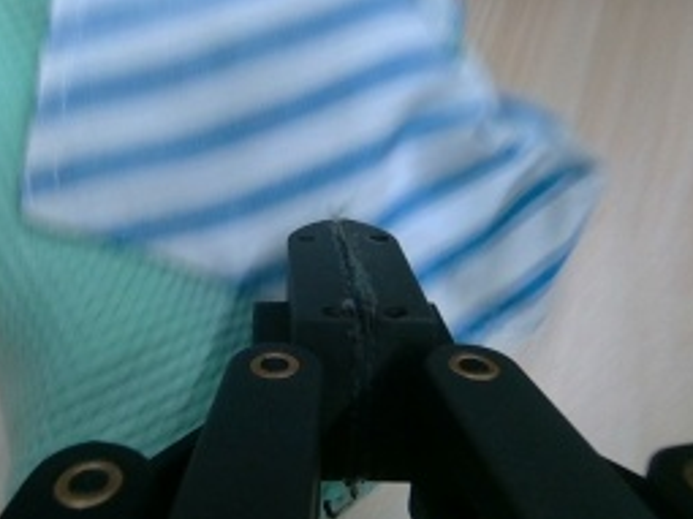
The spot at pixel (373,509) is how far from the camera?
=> Approximately 0.121 m
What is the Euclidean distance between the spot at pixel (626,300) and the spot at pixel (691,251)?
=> Approximately 0.024 m
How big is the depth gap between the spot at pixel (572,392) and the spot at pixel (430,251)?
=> Approximately 0.040 m
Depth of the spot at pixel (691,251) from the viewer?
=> Approximately 0.159 m
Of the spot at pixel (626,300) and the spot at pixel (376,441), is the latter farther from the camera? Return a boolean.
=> False
